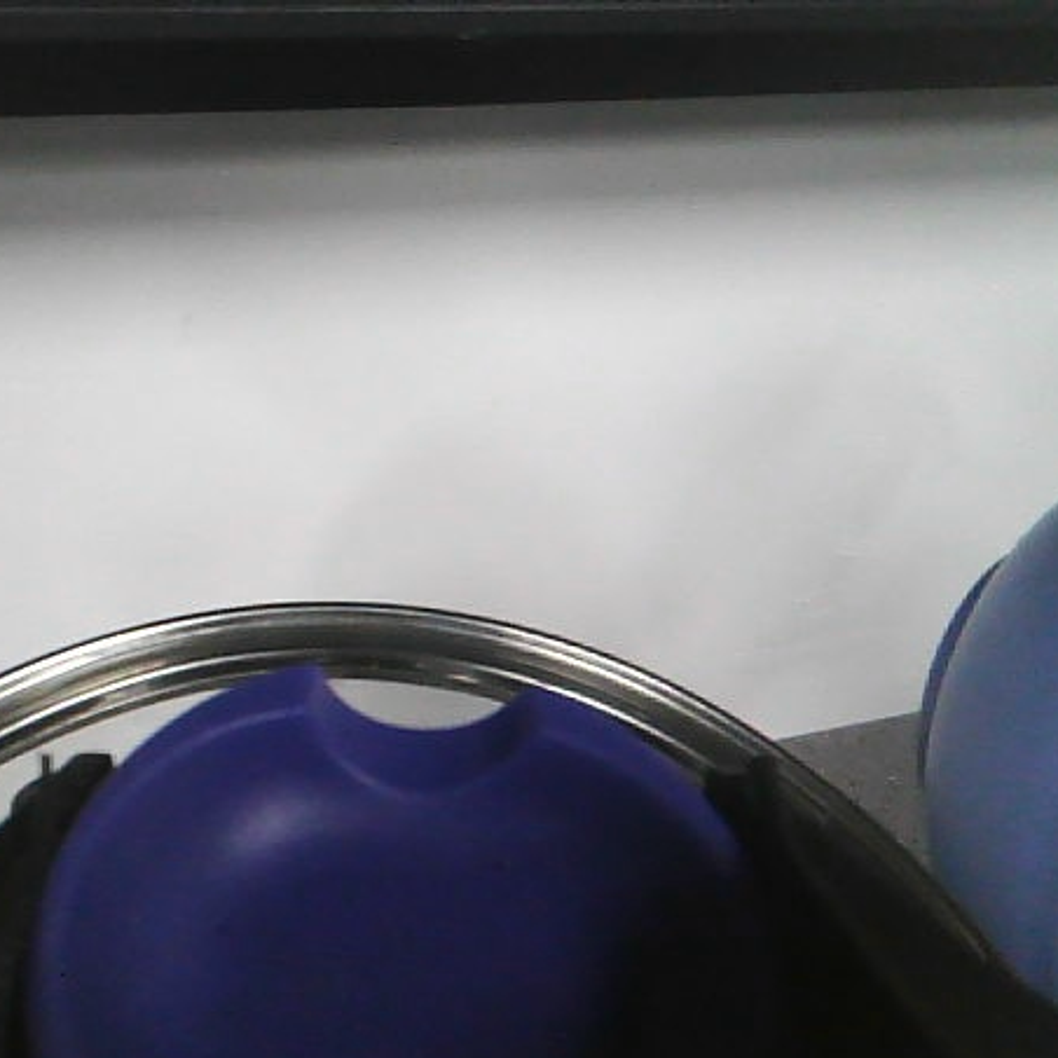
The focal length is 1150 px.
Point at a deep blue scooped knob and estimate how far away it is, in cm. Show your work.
Pixel: (319, 914)
Endpoints: (47, 895), (750, 895)
Span in the image = 750 − 47 = 703 px
Physical span ≈ 5.5 cm
Distance from the camera = focal length × physical span / span in the image = 1150 × 5.5 / 703 = 9.0 cm
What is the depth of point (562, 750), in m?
0.10
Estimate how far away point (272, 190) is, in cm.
33.4
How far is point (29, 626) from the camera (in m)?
0.38
